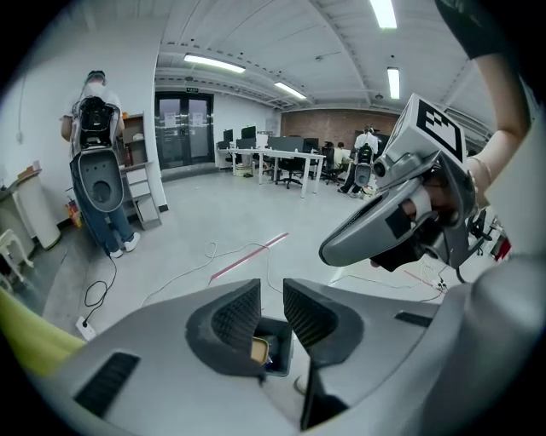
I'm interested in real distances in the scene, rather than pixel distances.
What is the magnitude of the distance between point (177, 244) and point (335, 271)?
4.483ft

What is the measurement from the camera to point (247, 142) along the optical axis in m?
2.716

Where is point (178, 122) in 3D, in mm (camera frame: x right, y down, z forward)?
(-2800, -2853, 2777)

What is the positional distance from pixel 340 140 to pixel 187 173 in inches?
203.67

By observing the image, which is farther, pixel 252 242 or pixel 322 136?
pixel 322 136

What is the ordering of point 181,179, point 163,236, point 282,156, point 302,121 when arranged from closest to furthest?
point 163,236 → point 282,156 → point 181,179 → point 302,121

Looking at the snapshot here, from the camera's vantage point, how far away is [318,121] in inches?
157.69

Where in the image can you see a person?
(120, 226)

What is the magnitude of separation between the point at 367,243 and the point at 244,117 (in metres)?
5.506

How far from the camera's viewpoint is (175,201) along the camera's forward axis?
72.30 inches

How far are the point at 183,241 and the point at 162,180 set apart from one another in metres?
3.152

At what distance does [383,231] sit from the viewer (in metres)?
0.083

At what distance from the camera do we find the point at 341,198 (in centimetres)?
245.6

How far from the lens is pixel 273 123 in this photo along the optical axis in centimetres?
487.3

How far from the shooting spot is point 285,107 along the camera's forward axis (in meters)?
4.462

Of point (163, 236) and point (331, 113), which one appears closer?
point (163, 236)

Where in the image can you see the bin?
(279, 357)

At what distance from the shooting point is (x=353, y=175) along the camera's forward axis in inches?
101.13

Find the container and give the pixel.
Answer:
[258, 347]

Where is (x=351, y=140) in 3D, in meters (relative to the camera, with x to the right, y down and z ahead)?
(2.629, -2.577, 3.525)
